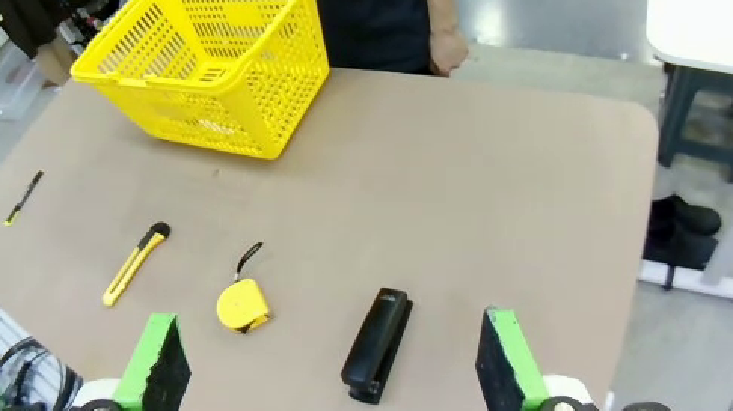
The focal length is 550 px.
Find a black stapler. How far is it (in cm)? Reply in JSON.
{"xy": [379, 344], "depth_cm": 51.9}
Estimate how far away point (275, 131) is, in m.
0.746
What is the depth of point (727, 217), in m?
1.337
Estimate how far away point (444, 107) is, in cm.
73.9
